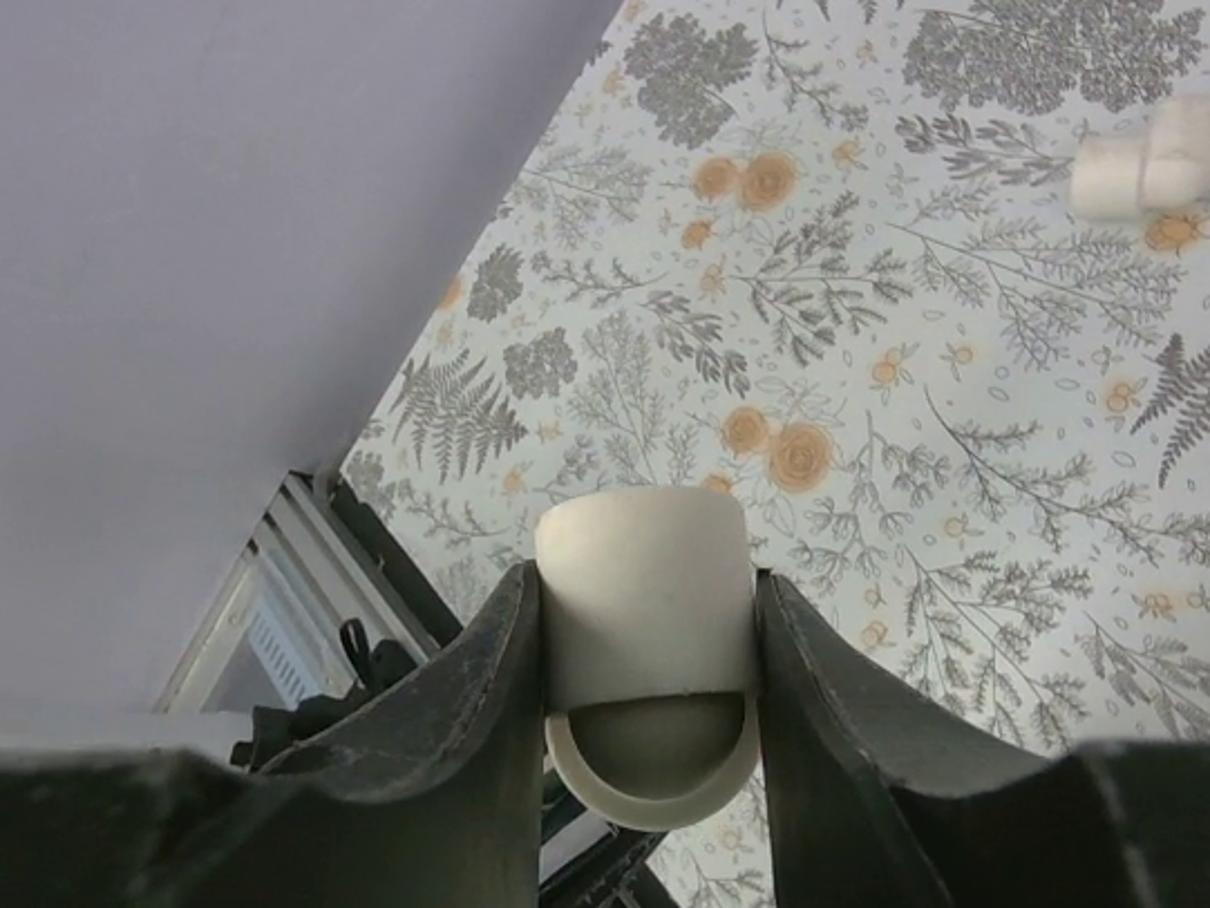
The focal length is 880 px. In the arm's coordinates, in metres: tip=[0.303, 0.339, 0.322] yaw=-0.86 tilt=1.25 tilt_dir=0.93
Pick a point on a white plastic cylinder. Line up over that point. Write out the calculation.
White plastic cylinder: at (647, 578)
Going straight down, the gripper lands at: (659, 593)
Offset right in the picture ≈ 0.010 m
Offset up in the picture ≈ -0.002 m
Picture right, in the arm's axes = (cos(yaw), sin(yaw)) = (cos(-0.86), sin(-0.86)) = (0.652, -0.758)
Picture up, in the arm's axes = (-sin(yaw), cos(yaw)) = (0.758, 0.652)
Move = offset right * picture right + offset up * picture up = 0.010 * (0.652, -0.758) + (-0.002) * (0.758, 0.652) = (0.005, -0.009) m
Goal = tip + move = (0.303, 0.339) + (0.005, -0.009) = (0.308, 0.330) m
Distance to move = sqrt(0.005^2 + (-0.009)^2) = 0.010 m
Lined up before moving (within 0.02 m)? 0.010 < 0.02, so yes
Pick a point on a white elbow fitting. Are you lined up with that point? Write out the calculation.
White elbow fitting: at (1159, 173)
Going straight down, the gripper lands at: (659, 593)
Offset right in the picture ≈ 0.090 m
Offset up in the picture ≈ 0.219 m
Picture right, in the arm's axes = (cos(yaw), sin(yaw)) = (cos(-0.86), sin(-0.86)) = (0.652, -0.758)
Picture up, in the arm's axes = (-sin(yaw), cos(yaw)) = (0.758, 0.652)
Move = offset right * picture right + offset up * picture up = 0.090 * (0.652, -0.758) + 0.219 * (0.758, 0.652) = (0.225, 0.075) m
Goal = tip + move = (0.303, 0.339) + (0.225, 0.075) = (0.528, 0.414) m
Distance to move = sqrt(0.225^2 + 0.075^2) = 0.237 m
Lined up (within 0.02 m)? 0.237 >= 0.02, so no
